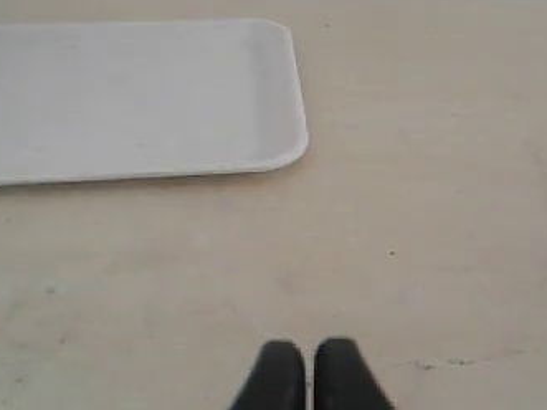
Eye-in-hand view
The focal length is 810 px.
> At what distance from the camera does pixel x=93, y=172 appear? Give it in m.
The camera is 0.459 meters from pixel x=93, y=172.
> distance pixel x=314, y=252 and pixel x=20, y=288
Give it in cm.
That's roughly 14.1 centimeters.
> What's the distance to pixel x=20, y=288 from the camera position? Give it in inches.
About 15.5 inches from the camera.
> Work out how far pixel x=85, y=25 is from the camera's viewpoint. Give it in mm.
About 625 millimeters from the camera.
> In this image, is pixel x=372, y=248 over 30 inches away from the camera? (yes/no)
no
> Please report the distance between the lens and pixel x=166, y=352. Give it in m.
Close to 0.357 meters.
